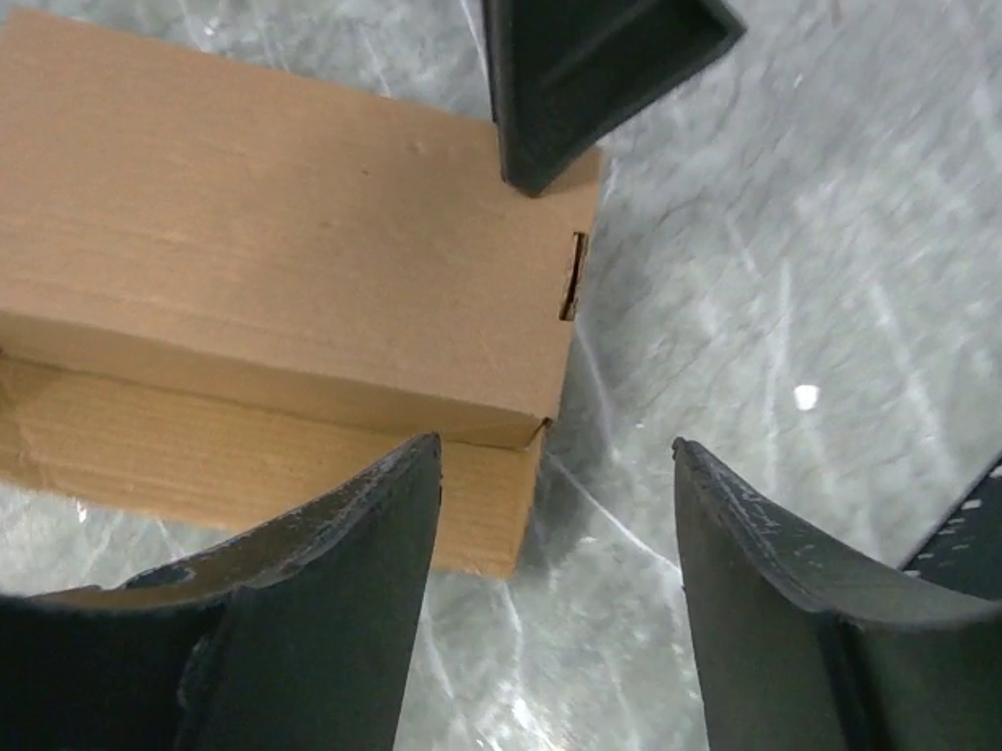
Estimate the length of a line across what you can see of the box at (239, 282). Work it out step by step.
True size ≈ 13.9 cm
Edges: (182, 518), (290, 75)
Size in the image = √((290 − 182)² + (518 − 75)²) = 456 px
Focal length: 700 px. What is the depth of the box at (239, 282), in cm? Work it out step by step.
Distance = focal length × true size ÷ size in the image = 700 × 13.9 ÷ 456 = 21.3 cm
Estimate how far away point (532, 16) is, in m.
0.172
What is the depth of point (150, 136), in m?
0.200
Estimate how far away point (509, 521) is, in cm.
22.8
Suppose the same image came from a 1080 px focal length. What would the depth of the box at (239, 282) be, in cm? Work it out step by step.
Distance = focal length × true size ÷ size in the image = 1080 × 13.9 ÷ 456 = 32.9 cm
